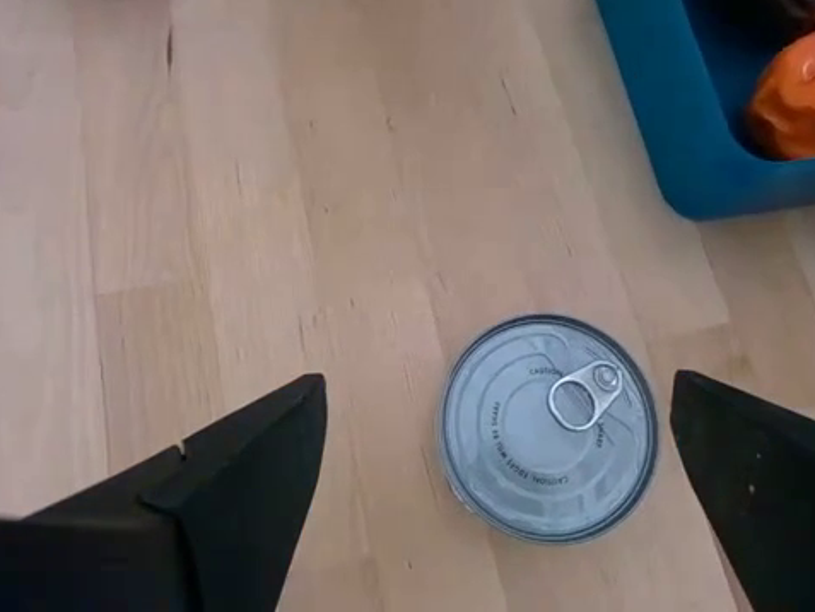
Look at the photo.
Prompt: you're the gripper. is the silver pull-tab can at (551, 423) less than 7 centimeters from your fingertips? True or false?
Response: False

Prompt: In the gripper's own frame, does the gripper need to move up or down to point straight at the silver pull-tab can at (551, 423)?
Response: Down

